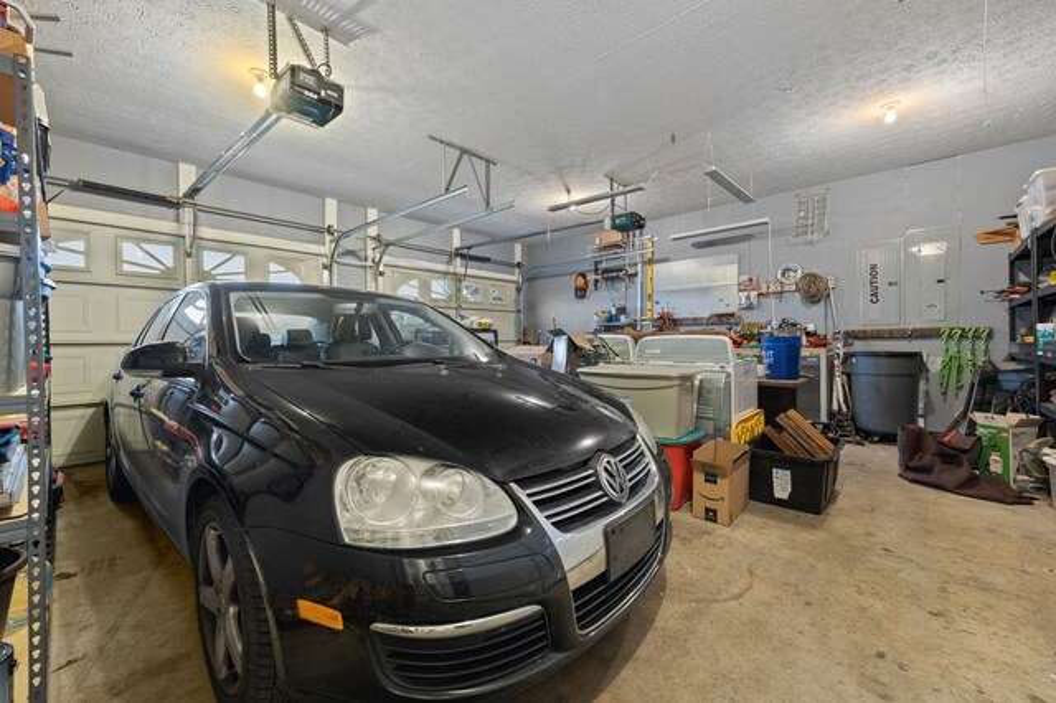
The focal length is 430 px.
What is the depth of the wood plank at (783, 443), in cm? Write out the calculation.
Opposite edges: (765, 427), (800, 456)
Physical span ≈ 30.8 cm
Apparent span = sqrt((800 - 765)^2 + (456 - 427)^2) = 45 px
Distance from the camera = focal length * physical span / apparent span = 430 * 30.8 / 45 = 294.3 cm
